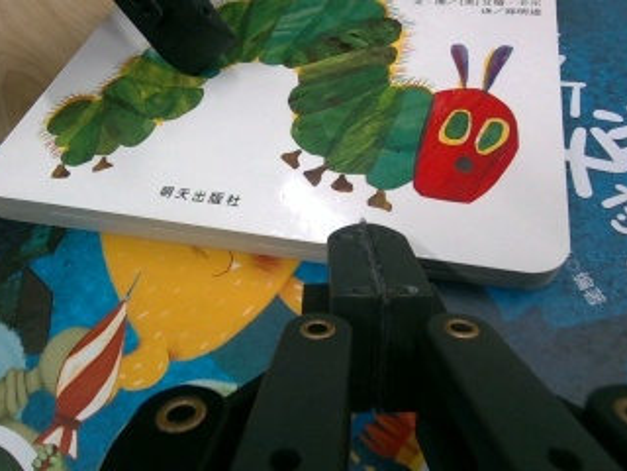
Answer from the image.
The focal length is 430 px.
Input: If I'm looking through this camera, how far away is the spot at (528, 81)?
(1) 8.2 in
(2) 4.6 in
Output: 2
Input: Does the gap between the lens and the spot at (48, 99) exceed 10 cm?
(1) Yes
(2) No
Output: 1
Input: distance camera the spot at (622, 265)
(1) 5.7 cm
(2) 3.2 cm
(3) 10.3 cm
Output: 3
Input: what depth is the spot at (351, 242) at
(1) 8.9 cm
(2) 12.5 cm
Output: 1
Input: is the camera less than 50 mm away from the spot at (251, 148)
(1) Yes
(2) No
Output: 2
